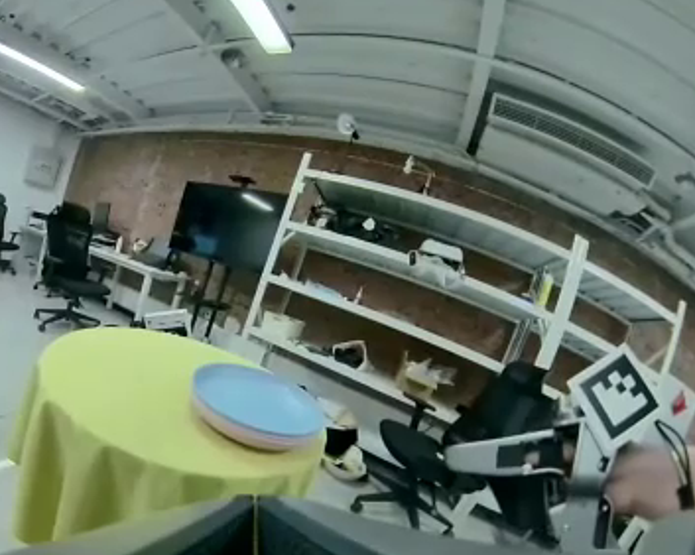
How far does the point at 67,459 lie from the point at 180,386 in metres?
0.25

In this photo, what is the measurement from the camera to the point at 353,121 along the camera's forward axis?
2.23 meters

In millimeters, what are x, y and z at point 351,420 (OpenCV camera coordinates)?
(67, 997, 1979)

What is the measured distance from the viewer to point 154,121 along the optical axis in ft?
11.27

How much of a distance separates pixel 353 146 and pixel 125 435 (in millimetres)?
3078

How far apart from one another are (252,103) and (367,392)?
9.889 feet

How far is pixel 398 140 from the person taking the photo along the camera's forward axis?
9.002 ft

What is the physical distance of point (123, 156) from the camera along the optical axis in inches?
139.09

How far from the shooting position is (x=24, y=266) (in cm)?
293.4

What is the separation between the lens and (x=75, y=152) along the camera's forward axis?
12.481 ft

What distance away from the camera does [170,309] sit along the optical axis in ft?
9.37

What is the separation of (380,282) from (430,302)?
442mm

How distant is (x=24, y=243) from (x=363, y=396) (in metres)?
5.50

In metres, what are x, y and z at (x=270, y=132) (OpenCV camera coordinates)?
(-0.724, -1.553, 3.050)

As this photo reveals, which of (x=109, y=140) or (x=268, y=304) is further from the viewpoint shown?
(x=109, y=140)

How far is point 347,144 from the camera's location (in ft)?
9.73

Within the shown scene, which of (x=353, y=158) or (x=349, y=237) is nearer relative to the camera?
(x=349, y=237)

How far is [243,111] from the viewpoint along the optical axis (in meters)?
3.23

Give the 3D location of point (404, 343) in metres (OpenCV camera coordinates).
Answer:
(0.491, 0.537, 2.529)

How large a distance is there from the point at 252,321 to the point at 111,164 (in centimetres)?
374.2

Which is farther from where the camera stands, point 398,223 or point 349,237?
point 398,223
